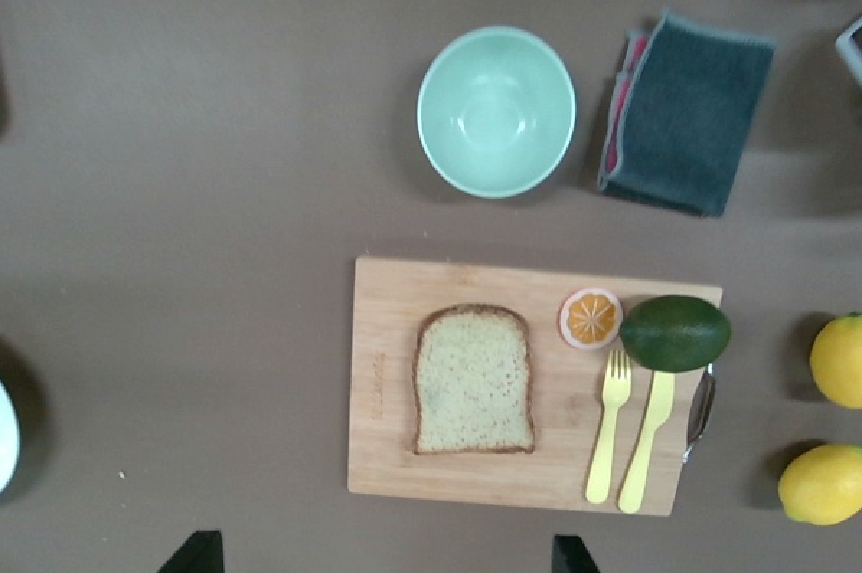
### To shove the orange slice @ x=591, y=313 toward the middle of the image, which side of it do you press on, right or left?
Right

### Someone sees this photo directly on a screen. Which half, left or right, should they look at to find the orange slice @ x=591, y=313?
Right

